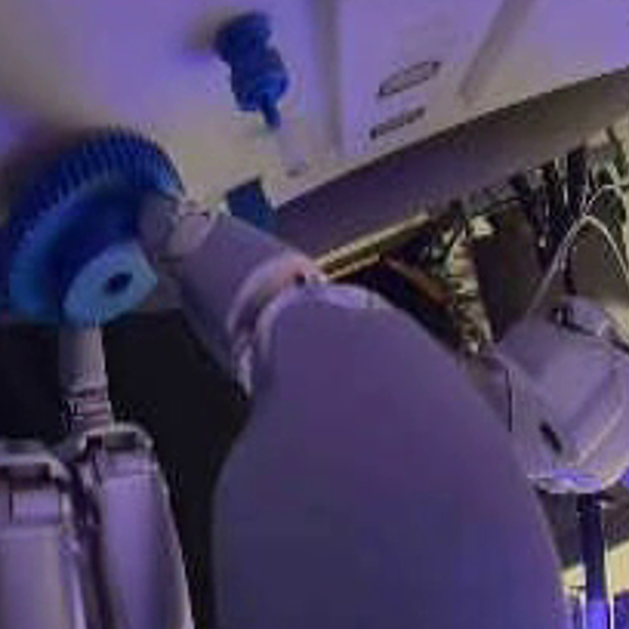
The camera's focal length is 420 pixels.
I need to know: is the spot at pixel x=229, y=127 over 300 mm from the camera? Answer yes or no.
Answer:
no
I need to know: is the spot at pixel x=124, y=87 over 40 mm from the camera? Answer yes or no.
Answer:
yes
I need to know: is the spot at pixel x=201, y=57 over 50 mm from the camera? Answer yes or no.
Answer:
yes
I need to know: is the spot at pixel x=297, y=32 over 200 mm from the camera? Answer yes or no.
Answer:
no
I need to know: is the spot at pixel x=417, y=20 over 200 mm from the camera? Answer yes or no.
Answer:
no
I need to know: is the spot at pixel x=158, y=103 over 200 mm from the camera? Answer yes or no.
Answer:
no
